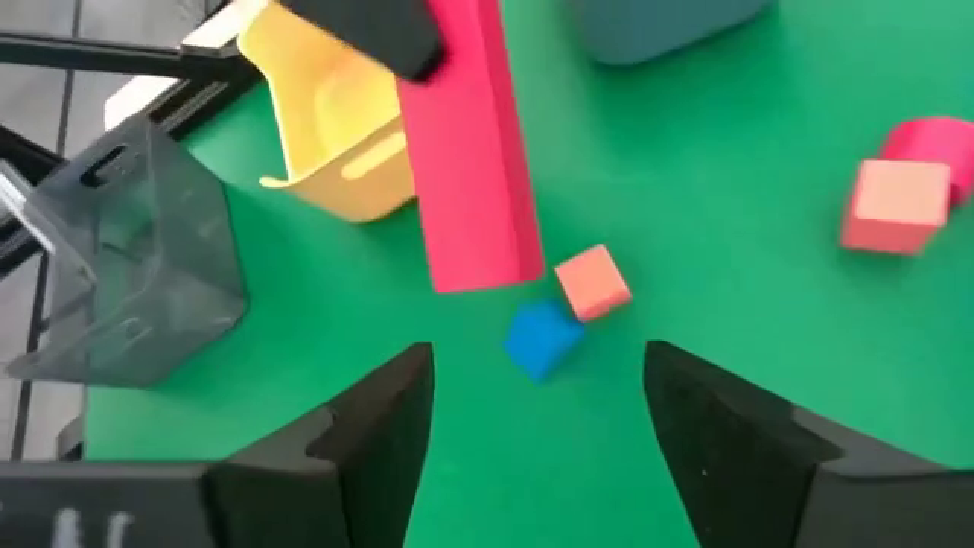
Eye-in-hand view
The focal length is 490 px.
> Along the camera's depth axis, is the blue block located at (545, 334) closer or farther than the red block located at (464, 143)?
farther
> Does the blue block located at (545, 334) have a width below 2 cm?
no
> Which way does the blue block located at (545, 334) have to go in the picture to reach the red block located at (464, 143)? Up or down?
up
